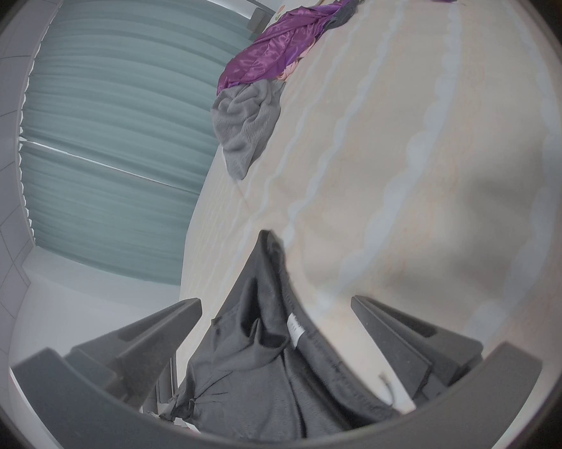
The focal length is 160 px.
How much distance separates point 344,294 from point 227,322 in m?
0.18

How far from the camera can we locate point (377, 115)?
10.4 centimetres

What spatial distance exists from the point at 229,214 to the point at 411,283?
334mm

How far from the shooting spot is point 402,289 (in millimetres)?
73

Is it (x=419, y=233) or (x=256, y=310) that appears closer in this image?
(x=419, y=233)

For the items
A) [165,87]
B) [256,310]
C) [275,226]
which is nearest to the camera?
[256,310]

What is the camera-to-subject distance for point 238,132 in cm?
28.2

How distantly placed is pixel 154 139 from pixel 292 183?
5.284ft

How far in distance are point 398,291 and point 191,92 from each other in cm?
165.7

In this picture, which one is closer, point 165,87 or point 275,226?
point 275,226

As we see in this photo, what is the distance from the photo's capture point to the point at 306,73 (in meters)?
0.22

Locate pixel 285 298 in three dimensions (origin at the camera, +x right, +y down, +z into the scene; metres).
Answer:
(0.005, 0.065, 0.139)

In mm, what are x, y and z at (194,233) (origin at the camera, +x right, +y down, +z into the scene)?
(-477, 52, 843)

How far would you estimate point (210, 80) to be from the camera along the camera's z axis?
1.00m

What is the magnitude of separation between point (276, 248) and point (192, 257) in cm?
67.8

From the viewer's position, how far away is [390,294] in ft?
0.26

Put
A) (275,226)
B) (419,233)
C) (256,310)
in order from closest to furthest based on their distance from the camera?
(419,233)
(256,310)
(275,226)

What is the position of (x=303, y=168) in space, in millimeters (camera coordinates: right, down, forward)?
(24, -59, 169)

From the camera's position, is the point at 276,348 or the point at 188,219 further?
the point at 188,219

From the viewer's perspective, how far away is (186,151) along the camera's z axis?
128.0 centimetres

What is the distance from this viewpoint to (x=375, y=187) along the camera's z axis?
3.94 inches

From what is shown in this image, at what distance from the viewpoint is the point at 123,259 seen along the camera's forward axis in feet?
5.30

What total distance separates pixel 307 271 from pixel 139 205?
6.418 feet
